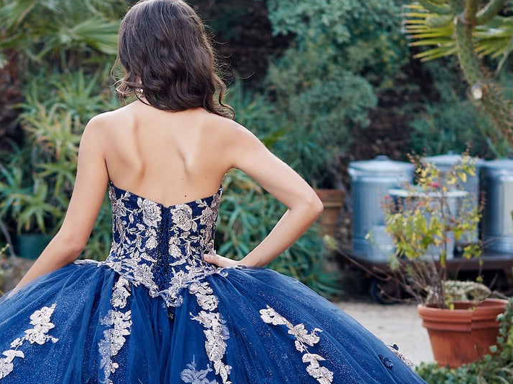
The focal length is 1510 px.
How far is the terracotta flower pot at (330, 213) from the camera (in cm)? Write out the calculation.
Opposite edges: (332, 188), (328, 236)
True size ≈ 37.1 cm
Size in pixels = √((332 − 328)² + (236 − 188)²) = 48 px
Distance from the camera = focal length × true size ÷ size in pixels = 1510 × 37.1 ÷ 48 = 1167.1 cm
